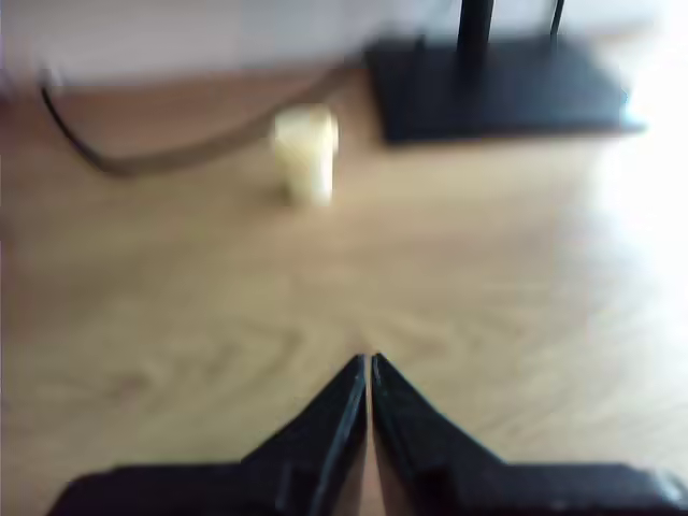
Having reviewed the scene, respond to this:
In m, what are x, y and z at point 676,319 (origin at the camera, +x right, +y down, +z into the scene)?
(0.141, 0.026, 0.207)

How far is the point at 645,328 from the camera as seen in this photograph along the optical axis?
8.06 inches

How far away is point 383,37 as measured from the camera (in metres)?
0.444

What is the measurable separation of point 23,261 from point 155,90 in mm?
220

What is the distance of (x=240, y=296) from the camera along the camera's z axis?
0.231 m

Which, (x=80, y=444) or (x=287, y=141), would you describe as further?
(x=287, y=141)

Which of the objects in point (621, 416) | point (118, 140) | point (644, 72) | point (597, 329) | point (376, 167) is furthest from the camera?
point (644, 72)

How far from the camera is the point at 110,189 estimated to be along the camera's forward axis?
0.307 metres

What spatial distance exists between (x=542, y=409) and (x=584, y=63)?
32.4 cm

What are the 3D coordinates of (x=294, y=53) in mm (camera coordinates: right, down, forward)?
(-44, -184, 439)

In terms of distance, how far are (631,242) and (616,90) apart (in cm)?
16.7

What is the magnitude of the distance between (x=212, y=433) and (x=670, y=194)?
0.267m

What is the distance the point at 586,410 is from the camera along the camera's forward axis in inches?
7.05

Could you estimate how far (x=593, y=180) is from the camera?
0.286 meters

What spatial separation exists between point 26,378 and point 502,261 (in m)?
0.217

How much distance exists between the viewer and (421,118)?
34.1 cm

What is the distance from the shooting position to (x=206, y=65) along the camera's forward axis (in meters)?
0.432

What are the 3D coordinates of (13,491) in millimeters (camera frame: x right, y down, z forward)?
(-113, 80, 167)

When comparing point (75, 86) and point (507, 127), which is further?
point (75, 86)

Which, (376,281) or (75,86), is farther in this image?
(75,86)

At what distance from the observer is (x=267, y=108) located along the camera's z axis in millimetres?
384

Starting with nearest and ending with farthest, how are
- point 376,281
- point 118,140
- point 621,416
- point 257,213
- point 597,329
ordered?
point 621,416, point 597,329, point 376,281, point 257,213, point 118,140

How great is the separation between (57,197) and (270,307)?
17.4 cm
